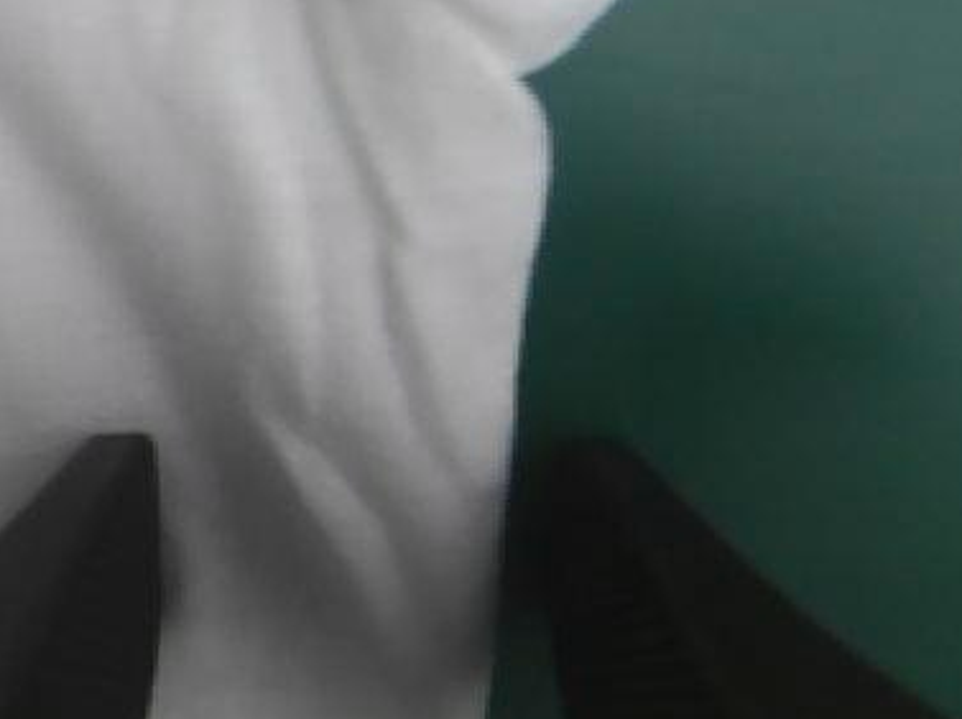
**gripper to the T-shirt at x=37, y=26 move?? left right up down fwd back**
Left by 0.03 meters, then up by 0.05 meters, then back by 0.00 meters

